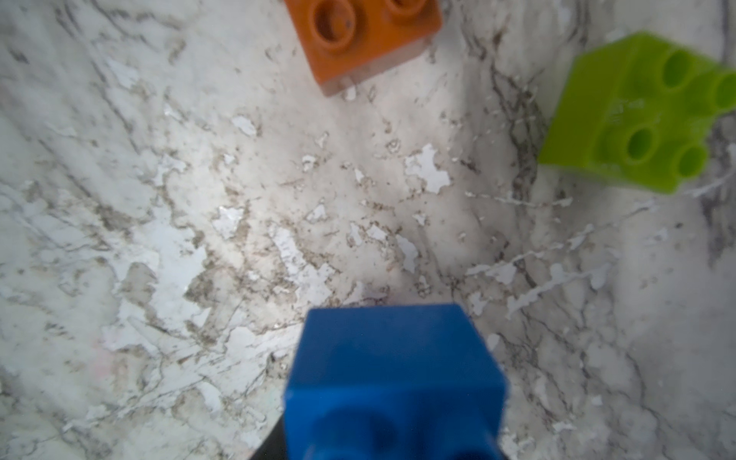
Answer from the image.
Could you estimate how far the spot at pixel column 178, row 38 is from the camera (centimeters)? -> It's about 7.1 cm away.
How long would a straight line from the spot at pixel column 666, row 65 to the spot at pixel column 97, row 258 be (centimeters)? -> Somewhere around 17.2 cm.
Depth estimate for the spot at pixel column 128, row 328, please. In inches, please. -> Close to 3.7 in.
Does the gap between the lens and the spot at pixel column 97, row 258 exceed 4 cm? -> yes
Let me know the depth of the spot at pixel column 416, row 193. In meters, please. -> 0.088 m from the camera.
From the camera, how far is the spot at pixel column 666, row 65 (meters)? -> It's roughly 0.064 m from the lens.
